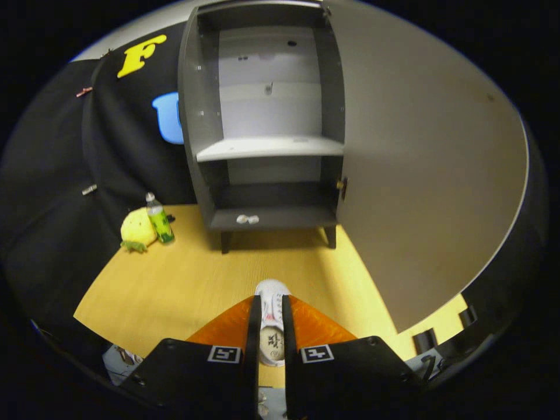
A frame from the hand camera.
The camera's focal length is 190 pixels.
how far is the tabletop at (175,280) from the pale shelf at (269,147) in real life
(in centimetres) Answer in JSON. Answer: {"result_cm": 45.2}
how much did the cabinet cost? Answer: Can't tell the cabinet's price from a photo.
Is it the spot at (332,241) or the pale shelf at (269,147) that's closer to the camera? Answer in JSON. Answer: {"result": "pale shelf at (269,147)"}
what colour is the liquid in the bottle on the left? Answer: It's green.
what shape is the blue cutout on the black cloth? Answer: Like a letter U or J.
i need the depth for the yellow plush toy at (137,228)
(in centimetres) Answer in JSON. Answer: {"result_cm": 52.7}
